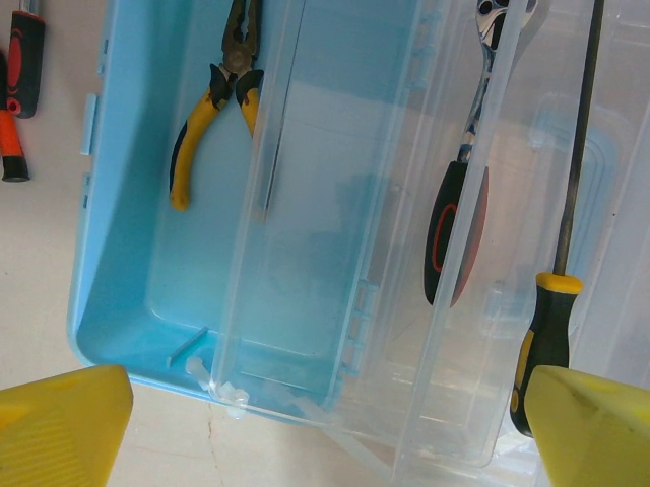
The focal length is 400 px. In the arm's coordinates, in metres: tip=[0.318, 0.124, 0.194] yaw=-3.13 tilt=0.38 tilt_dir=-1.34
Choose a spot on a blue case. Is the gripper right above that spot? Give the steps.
Blue case: pixel (153, 294)
Where the gripper would land: (350, 268)
Offset right in the picture ≈ -0.141 m
Offset up in the picture ≈ -0.022 m
Picture right, in the arm's axes = (cos(yaw), sin(yaw)) = (cos(-3.13), sin(-3.13)) = (-1.000, -0.012)
Picture up, in the arm's axes = (-sin(yaw), cos(yaw)) = (0.012, -1.000)
Move = offset right × picture right + offset up × picture up = -0.141 × (-1.000, -0.012) + (-0.022) × (0.012, -1.000) = (0.141, 0.024) m
Target = tip + move = (0.318, 0.124) + (0.141, 0.024) = (0.459, 0.148) m
Length of the move = √(0.141² + 0.024²) = 0.143 m
Lined up (within 0.02 m)? 0.143 ≥ 0.02, so no
